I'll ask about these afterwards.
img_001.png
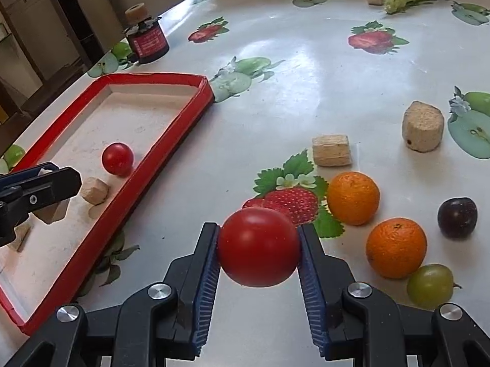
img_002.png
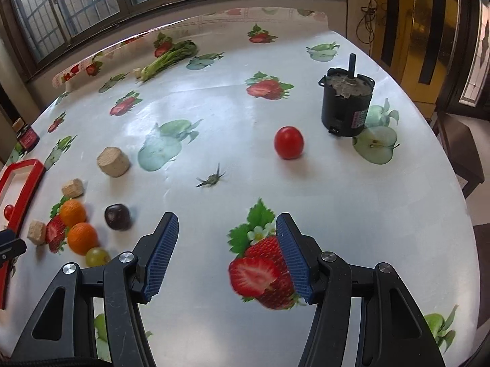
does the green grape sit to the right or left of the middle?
Left

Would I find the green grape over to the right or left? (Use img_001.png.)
Right

